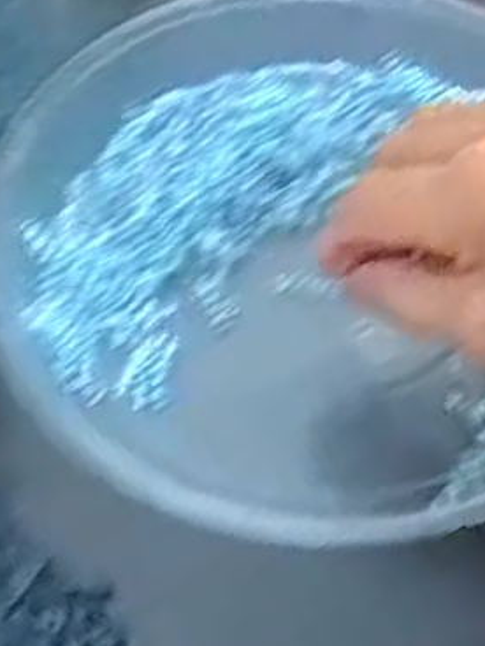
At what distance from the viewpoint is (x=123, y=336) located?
1.230ft

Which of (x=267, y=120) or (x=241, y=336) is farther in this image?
(x=267, y=120)

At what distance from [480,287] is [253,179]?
0.488ft

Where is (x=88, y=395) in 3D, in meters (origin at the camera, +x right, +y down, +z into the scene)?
(-0.050, 0.024, 0.360)

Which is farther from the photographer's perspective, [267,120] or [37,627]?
[267,120]

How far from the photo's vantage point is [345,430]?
1.188 feet

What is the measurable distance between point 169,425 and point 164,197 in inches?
3.58

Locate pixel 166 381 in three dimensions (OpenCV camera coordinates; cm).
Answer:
(-2.6, 2.0, 36.8)

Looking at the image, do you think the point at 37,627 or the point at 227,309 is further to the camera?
the point at 227,309

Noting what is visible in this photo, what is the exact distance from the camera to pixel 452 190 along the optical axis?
0.882 feet

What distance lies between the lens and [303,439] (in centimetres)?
35.8

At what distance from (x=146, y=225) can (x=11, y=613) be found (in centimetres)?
14.4

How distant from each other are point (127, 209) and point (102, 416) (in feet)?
0.274

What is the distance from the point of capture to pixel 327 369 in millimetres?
373

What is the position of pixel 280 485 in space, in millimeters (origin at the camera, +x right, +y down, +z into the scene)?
(12, 52, 349)

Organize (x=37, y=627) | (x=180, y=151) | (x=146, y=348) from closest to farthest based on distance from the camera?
(x=37, y=627) → (x=146, y=348) → (x=180, y=151)

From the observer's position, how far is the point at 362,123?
16.75 inches

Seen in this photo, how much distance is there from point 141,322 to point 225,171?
70 millimetres

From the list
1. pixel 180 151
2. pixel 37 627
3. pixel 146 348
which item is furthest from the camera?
pixel 180 151

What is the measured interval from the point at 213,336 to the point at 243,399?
0.086 feet

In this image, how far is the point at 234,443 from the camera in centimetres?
35.8

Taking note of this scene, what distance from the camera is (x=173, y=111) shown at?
0.425 m

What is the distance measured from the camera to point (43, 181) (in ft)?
1.298
